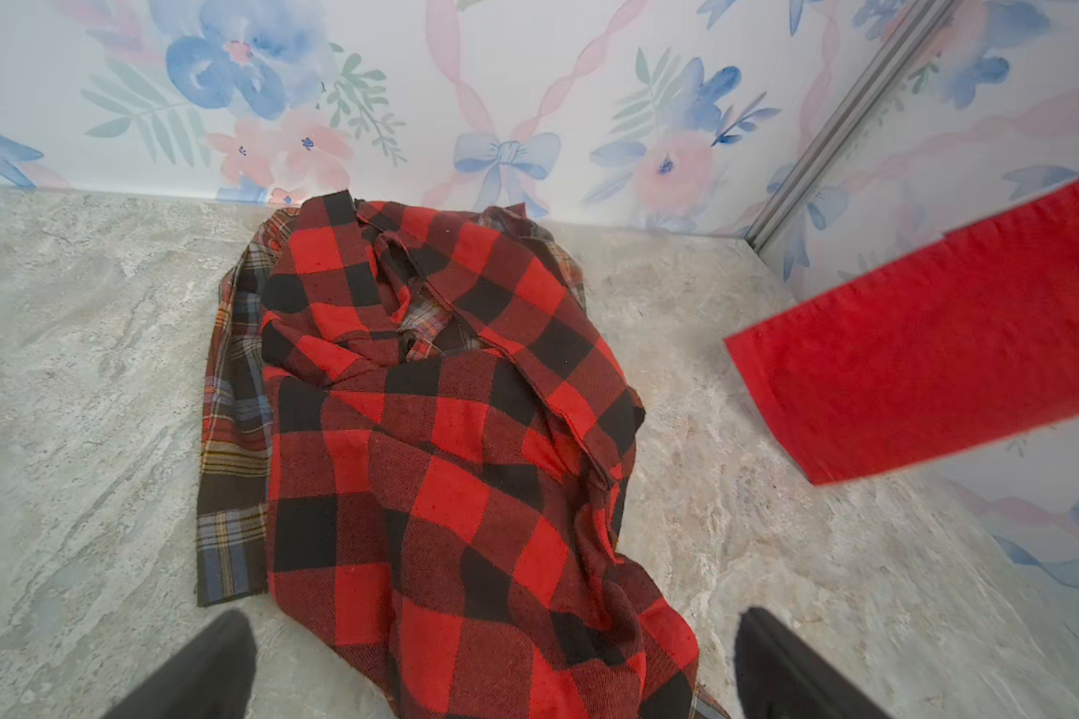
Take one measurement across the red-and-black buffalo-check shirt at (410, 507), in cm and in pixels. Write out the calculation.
True span ≈ 26.1 cm
Endpoints: (264, 534), (631, 467)
Apparent span = sqrt((631 - 264)^2 + (534 - 467)^2) = 373 px
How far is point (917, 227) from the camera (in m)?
0.673
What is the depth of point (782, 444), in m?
0.546
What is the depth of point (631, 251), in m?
0.711
